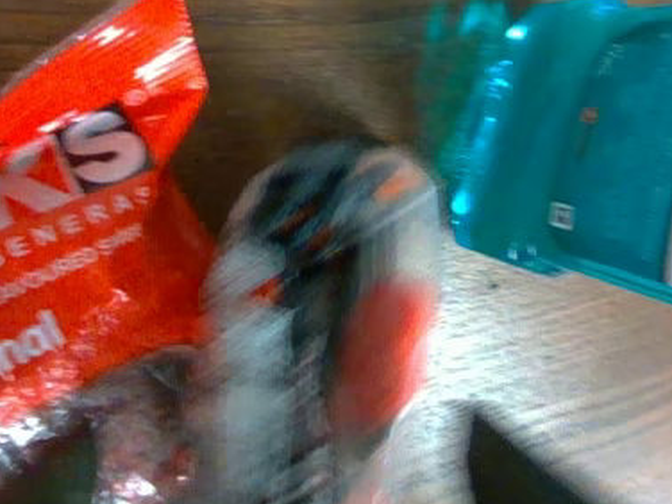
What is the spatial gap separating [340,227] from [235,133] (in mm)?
47

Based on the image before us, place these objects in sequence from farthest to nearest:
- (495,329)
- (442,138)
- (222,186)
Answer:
(495,329), (442,138), (222,186)

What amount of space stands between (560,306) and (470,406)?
0.051m

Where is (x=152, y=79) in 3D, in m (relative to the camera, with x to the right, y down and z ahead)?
(-0.037, -0.035, 0.114)

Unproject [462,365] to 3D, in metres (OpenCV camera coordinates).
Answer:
(0.044, 0.040, 0.210)

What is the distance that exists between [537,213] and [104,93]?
11.2 centimetres

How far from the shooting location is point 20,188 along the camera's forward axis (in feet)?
0.334

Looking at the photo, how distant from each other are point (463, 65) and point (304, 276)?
9.6cm

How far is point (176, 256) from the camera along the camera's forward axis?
0.124 metres

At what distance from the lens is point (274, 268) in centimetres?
12.2

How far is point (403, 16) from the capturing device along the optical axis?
0.166 meters

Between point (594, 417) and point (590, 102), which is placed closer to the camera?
point (590, 102)

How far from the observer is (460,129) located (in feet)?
0.606

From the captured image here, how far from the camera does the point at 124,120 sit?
4.42 inches

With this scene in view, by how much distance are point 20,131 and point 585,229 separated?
12.7 cm

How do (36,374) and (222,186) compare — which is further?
(222,186)

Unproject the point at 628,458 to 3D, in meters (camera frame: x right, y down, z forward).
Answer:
(0.128, 0.091, 0.269)

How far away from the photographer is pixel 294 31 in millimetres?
152

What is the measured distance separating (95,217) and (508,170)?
113 mm

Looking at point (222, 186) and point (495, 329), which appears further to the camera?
point (495, 329)

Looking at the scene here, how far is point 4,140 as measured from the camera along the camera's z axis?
0.098m

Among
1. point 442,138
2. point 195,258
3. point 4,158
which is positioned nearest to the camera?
point 4,158

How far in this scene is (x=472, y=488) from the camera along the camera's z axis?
0.083m
